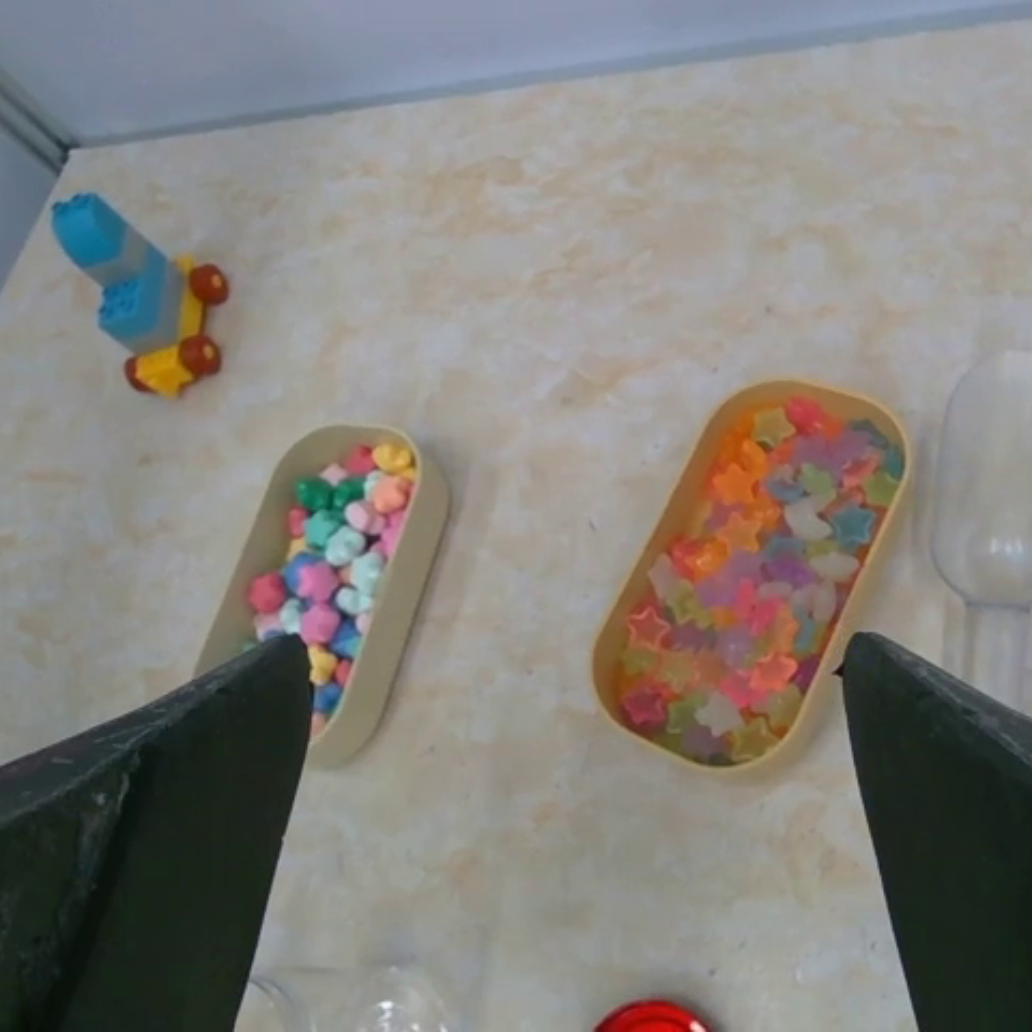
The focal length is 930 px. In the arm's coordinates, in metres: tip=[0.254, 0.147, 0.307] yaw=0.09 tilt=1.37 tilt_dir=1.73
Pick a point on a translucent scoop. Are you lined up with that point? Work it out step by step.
Translucent scoop: pixel (1013, 450)
Spot straight below the gripper: (812, 880)
Offset right in the image ≈ 0.117 m
Offset up in the image ≈ 0.188 m
Image right, in the arm's axes = (cos(yaw), sin(yaw)) = (cos(0.09), sin(0.09)) = (0.996, 0.090)
Image up, in the arm's axes = (-sin(yaw), cos(yaw)) = (-0.090, 0.996)
Move = offset right × image right + offset up × image up = 0.117 × (0.996, 0.090) + 0.188 × (-0.090, 0.996) = (0.100, 0.198) m
New position = tip + move = (0.254, 0.147) + (0.100, 0.198) = (0.354, 0.345) m
Distance to move = √(0.100² + 0.198²) = 0.222 m
Lined up (within 0.02 m)? 0.222 ≥ 0.02, so no
